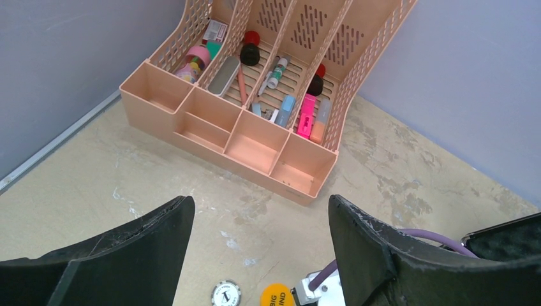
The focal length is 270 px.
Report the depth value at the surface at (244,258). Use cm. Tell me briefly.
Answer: The camera sees the surface at (244,258) at a depth of 39.9 centimetres.
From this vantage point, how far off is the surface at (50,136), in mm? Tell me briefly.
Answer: The distance from the camera to the surface at (50,136) is 422 millimetres.
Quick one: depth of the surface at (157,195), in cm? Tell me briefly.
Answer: Looking through the camera, the surface at (157,195) is about 40.5 centimetres away.
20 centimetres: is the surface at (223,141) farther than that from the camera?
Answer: yes
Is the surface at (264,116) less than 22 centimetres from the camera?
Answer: no
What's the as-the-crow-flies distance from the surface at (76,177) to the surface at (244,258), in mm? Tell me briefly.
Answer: Going straight from the surface at (76,177) to the surface at (244,258) covers 265 millimetres.
